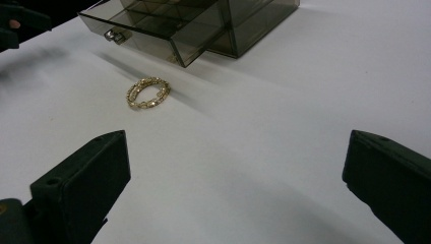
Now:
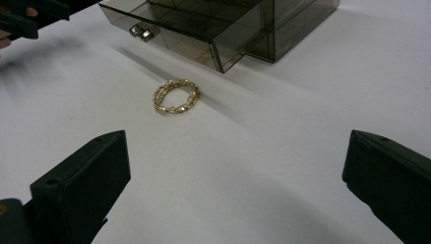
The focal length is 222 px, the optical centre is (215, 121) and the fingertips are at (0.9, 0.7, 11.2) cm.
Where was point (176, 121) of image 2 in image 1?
[147, 115]
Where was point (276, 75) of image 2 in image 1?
[241, 69]
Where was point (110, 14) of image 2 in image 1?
[90, 22]
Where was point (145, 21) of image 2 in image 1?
[119, 26]
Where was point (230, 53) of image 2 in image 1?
[191, 49]
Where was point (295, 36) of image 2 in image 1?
[257, 33]
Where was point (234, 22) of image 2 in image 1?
[191, 21]
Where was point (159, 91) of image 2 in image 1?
[133, 89]
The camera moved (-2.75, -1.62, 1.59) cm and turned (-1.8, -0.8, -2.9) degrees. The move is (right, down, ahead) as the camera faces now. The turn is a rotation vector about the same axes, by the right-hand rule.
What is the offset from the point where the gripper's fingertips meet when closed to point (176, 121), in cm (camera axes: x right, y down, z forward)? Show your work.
Same point in image 1: (147, 115)
Lens distortion: small
Without the rotation = (147, 115) rotated by (1.8, 0.8, 2.9) degrees = (151, 105)
Disparity in x = 151 - 176 = -25 px
Pixels from centre = 151 - 215 = -64 px
Depth = (focal length × move right - pixels from centre × move ahead) / disparity = (222 × (-2.75) - (-64) × 1.59) / (-25) = (-610.5 - (-101.76)) / (-25) = -508.74 / (-25) = 20.3 cm
Right of the camera = (x - centre x) × depth / focal length = (176 - 215) × 20.3 / 222 = -3.6 cm
Down from the camera = (y - centre y) × depth / focal length = (121 - 121) × 20.3 / 222 = 0.0 cm
From the fingertips = (right, down, depth) - fingertips = (-3.6, 0.0, 20.3) - (0.9, 0.7, 11.2) = (-4.5, -0.7, 9.1) cm
Would the fingertips close on that exact spot? no
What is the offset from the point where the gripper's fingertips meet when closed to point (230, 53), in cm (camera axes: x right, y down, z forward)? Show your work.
Same point in image 1: (191, 49)
Lens distortion: small
Without the rotation = (191, 49) rotated by (1.8, 0.8, 2.9) degrees = (198, 40)
Disparity in x = 198 - 230 = -32 px
Pixels from centre = 198 - 215 = -17 px
Depth = (focal length × move right - pixels from centre × move ahead) / disparity = (222 × (-2.75) - (-17) × 1.59) / (-32) = (-610.5 - (-27.03)) / (-32) = -583.47 / (-32) = 18.2 cm
Right of the camera = (x - centre x) × depth / focal length = (230 - 215) × 18.2 / 222 = 1.2 cm
Down from the camera = (y - centre y) × depth / focal length = (53 - 121) × 18.2 / 222 = -5.6 cm
From the fingertips = (right, down, depth) - fingertips = (1.2, -5.6, 18.2) - (0.9, 0.7, 11.2) = (0.3, -6.3, 7.0) cm
Would the fingertips close on that exact spot? no
